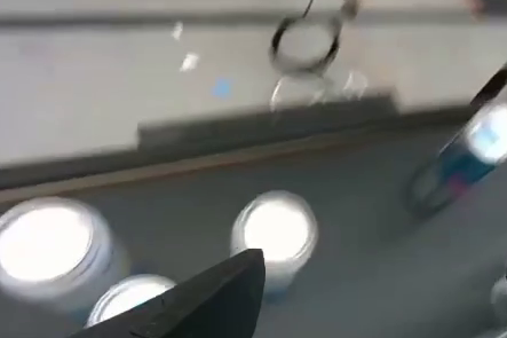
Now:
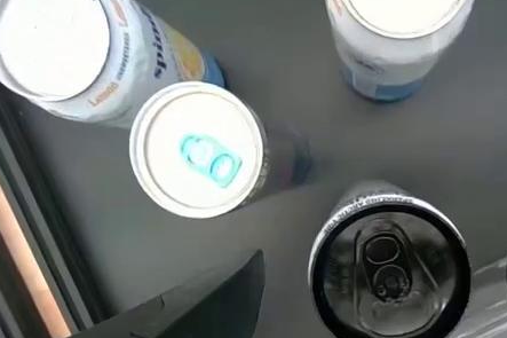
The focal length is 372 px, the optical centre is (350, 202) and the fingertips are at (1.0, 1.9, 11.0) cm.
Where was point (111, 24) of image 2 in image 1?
[89, 240]
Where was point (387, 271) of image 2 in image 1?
out of view
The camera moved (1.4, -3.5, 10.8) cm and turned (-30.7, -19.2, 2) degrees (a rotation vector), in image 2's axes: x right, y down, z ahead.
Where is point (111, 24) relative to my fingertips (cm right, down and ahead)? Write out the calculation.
Same point in image 1: (89, 240)
Lens distortion: small
Corrected for the turn = (89, 240) rotated by (30.7, 19.2, -2) degrees = (231, 45)
Shift in x = 231 - 111 = 120 px
Pixels from centre = 231 - 350 = -119 px
Depth = (focal length * move right - pixels from centre * move ahead) / shift = (372 * 1.4 - (-119) * 10.8) / 120 = (520.8 - (-1285.2)) / 120 = 1806 / 120 = 15.1 cm
Right of the camera ≈ -9.9 cm
Down from the camera ≈ -7.3 cm
From the fingertips = (right, down, depth) - fingertips = (-9.9, -7.3, 15.1) - (1.0, 1.9, 11.0) = (-10.9, -9.2, 4.1) cm
Between the fingers? no
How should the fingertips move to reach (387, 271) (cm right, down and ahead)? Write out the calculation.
Same point in image 1: out of view, so can't triangulate
Depth ≈ 12.4 cm
Right of the camera = (x - centre x) * depth / focal length = (387 - 350) * 12.4 / 372 = 1.2 cm
Down from the camera = (y - centre y) * depth / focal length = (271 - 202) * 12.4 / 372 = 2.3 cm
From the fingertips = (right, down, depth) - fingertips = (1.2, 2.3, 12.4) - (1.0, 1.9, 11.0) = (0.2, 0.4, 1.4) cm
Between the fingers? maybe
